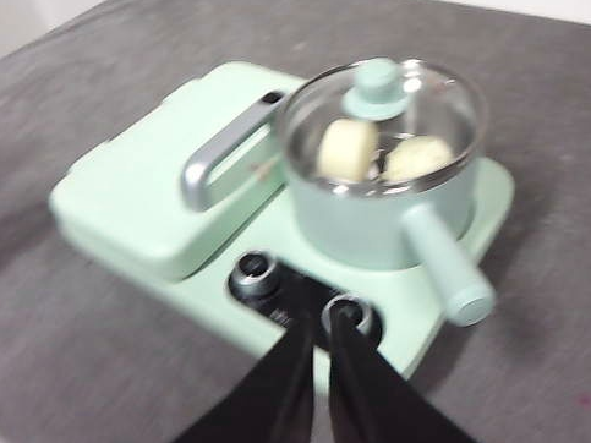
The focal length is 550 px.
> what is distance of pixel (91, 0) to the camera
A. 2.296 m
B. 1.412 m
B. 1.412 m
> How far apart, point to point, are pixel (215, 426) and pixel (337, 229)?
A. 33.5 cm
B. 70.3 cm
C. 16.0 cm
A. 33.5 cm
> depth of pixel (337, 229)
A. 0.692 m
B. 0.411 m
B. 0.411 m
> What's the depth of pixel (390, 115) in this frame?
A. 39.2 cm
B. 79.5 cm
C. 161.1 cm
A. 39.2 cm
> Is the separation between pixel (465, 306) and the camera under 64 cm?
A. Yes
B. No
A. Yes
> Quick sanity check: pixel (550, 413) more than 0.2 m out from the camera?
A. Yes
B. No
A. Yes
